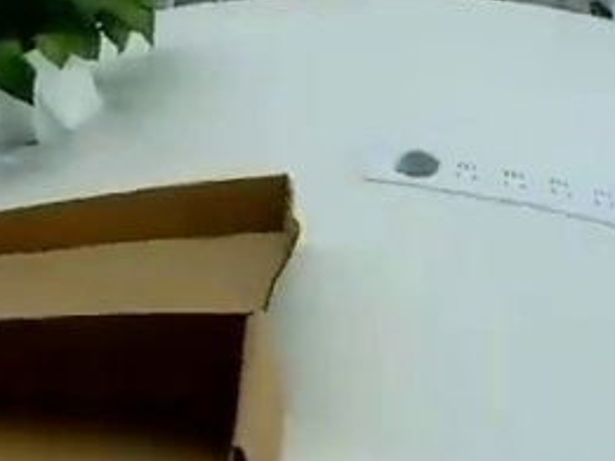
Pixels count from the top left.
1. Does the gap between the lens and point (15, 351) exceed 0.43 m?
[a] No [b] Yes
[a] No
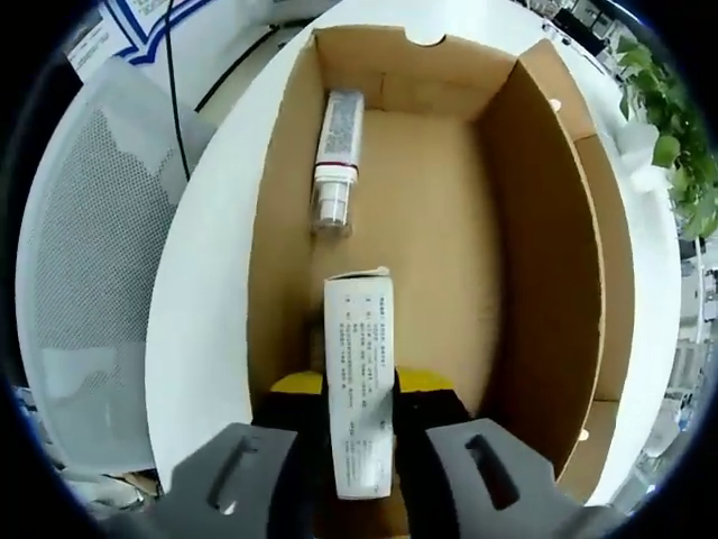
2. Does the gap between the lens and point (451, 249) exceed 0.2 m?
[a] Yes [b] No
[b] No
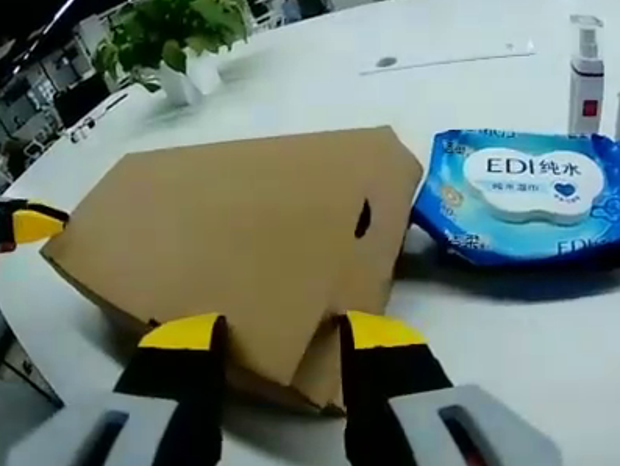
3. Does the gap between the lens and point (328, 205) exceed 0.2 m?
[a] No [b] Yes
[a] No
